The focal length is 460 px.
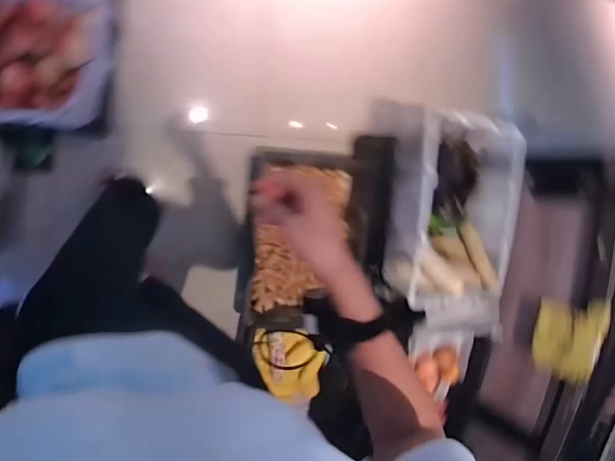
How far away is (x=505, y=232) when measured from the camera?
4.029 ft

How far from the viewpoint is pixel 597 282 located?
908 millimetres

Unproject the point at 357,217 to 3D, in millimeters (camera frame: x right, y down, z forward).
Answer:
(152, -37, 1393)

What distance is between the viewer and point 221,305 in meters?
1.29

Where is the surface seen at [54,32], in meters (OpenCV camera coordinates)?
(-0.543, -0.414, 0.803)

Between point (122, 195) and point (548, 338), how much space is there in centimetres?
108.7

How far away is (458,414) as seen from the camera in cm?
130.7

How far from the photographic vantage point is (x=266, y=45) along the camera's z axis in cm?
121.3

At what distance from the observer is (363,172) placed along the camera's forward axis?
137.6 centimetres

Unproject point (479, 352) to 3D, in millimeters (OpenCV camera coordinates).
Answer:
(516, 379, 1261)

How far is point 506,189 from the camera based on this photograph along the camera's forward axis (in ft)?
3.90

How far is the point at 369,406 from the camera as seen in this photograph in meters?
0.45

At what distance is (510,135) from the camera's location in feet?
3.76
